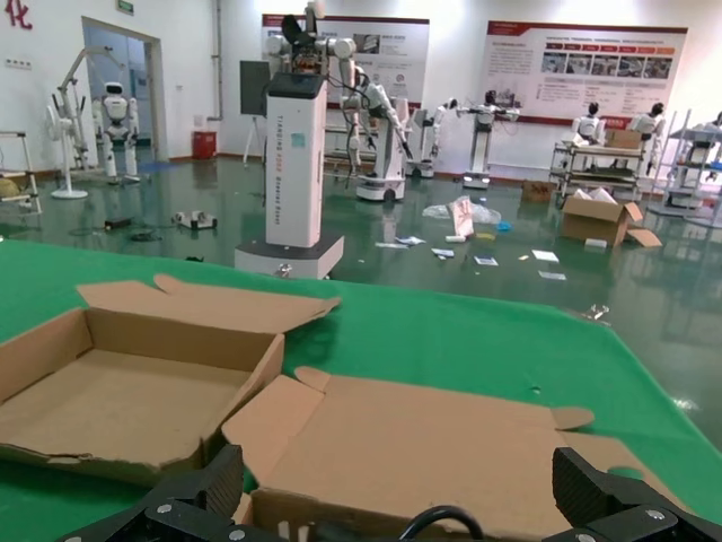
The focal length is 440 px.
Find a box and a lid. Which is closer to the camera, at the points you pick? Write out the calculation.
Box: pixel (119, 390), depth ≈ 45.8 cm
Lid: pixel (221, 307), depth ≈ 61.9 cm
Compare the depths: 45.8 < 61.9
Answer: box
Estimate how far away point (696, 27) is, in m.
5.537
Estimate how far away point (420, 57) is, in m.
6.168
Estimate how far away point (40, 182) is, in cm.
507.7
